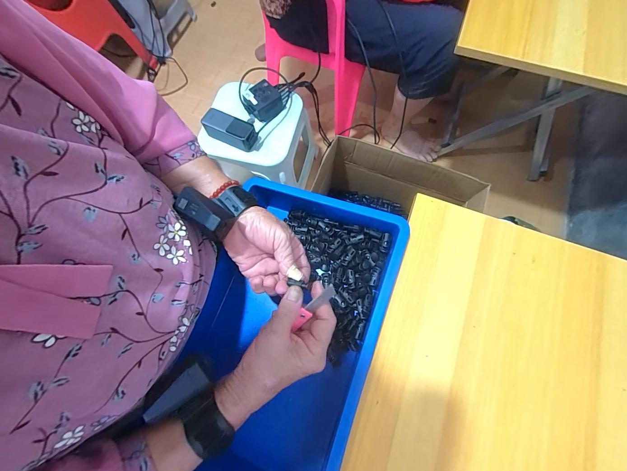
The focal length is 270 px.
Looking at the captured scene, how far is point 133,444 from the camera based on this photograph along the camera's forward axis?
0.855 ft

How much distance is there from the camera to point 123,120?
0.939 ft

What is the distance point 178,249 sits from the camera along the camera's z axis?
11.24 inches

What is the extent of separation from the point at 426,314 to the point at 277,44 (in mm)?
820

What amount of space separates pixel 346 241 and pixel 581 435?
0.334 m

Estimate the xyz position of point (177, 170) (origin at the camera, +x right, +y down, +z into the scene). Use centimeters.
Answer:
(-16.7, -7.9, 32.6)

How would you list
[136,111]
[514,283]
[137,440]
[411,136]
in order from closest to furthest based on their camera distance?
[137,440] < [136,111] < [514,283] < [411,136]

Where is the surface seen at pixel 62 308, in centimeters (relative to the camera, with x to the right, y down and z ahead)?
(-18.1, 5.2, 19.2)

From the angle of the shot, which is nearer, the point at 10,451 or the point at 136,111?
the point at 10,451

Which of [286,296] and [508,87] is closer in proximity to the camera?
[286,296]

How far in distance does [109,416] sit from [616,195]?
3.940 ft

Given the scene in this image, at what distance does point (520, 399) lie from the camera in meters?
0.297

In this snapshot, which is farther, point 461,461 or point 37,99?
point 461,461

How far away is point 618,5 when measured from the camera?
572mm

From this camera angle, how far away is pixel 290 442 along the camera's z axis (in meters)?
0.354

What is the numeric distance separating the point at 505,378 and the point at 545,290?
0.125 m

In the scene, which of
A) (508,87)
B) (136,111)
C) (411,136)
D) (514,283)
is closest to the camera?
(136,111)

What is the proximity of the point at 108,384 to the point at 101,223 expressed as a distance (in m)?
0.133

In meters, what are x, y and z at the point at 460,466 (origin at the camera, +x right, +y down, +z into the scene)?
(0.154, 0.243, 0.278)

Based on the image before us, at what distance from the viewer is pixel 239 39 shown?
121.8 cm

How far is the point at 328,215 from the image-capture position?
1.316 ft

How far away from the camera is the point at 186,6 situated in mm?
1228

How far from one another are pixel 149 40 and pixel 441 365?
59.83 inches
